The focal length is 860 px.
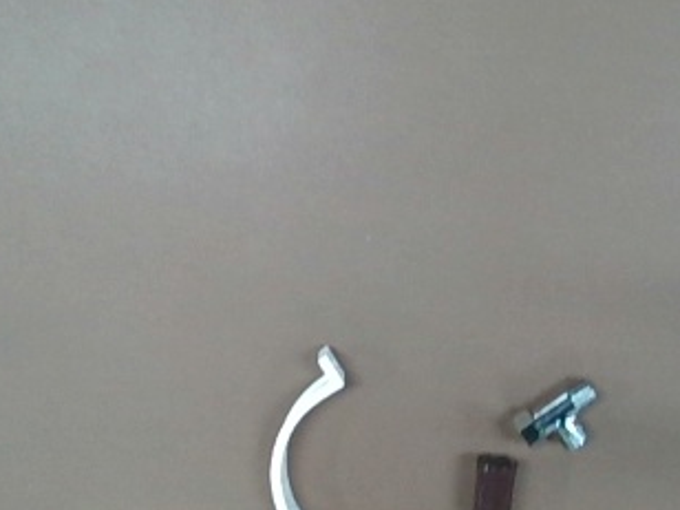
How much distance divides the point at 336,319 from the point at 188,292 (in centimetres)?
10.8

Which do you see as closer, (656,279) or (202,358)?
(656,279)

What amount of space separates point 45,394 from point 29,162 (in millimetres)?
170

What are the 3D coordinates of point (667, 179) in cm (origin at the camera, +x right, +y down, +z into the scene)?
(22.2, -5.1, 57.5)

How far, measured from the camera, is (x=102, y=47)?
0.608 meters

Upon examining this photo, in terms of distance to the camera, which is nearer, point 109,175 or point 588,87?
point 588,87

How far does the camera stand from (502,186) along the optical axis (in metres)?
0.588

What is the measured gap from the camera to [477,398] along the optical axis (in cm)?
60.3

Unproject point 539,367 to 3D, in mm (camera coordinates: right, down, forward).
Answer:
(141, 80, 596)

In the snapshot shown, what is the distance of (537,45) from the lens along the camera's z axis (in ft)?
1.889

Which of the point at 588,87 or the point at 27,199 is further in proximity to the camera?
the point at 27,199

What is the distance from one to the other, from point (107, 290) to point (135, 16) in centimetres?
19.3

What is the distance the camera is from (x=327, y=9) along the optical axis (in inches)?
23.18

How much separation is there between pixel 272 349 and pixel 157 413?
0.328 ft

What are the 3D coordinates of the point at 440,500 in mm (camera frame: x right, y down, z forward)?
(73, 179, 613)

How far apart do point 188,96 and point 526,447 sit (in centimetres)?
34.3

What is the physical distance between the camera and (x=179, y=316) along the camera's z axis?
2.038 feet

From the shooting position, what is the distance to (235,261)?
24.13 inches

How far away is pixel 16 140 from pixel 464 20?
32.5 cm

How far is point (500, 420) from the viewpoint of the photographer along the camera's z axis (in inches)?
23.73

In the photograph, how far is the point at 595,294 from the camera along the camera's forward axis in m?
0.587
